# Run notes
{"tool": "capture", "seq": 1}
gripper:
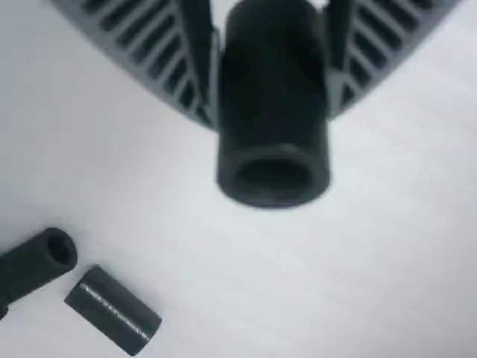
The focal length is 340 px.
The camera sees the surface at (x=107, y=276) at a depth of 24.2 cm.
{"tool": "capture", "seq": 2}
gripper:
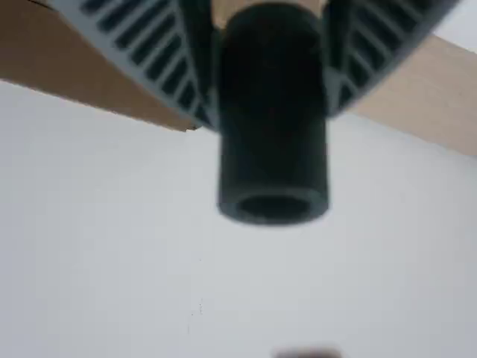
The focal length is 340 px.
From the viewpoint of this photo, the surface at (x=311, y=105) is 8.6 cm away.
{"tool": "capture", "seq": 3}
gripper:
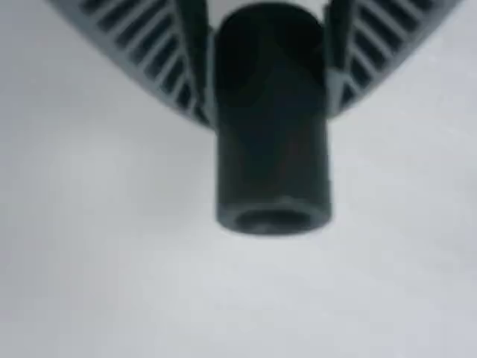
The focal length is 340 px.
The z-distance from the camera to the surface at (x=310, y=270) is 16.2 cm.
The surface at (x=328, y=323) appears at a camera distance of 15.3 cm.
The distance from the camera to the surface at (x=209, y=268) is 16.9 cm.
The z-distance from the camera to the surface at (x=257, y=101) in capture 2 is 8.4 cm.
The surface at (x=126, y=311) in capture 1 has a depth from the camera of 22.7 cm.
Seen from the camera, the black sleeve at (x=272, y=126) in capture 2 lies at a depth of 8.3 cm.
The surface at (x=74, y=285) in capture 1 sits 24.4 cm from the camera.
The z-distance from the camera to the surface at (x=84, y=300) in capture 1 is 23.0 cm.
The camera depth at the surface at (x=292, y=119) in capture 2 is 8.3 cm.
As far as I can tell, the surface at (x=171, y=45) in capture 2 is 7.5 cm from the camera.
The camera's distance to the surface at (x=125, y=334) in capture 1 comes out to 22.1 cm.
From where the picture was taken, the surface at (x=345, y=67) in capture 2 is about 7.7 cm away.
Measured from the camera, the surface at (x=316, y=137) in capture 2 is 8.6 cm away.
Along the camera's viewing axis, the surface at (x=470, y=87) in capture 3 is 18.4 cm out.
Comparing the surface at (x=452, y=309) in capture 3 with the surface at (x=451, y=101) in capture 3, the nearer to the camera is the surface at (x=452, y=309) in capture 3.
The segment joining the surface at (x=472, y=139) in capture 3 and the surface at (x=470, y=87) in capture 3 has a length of 3.1 cm.
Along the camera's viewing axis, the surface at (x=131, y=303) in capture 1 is 23.2 cm out.
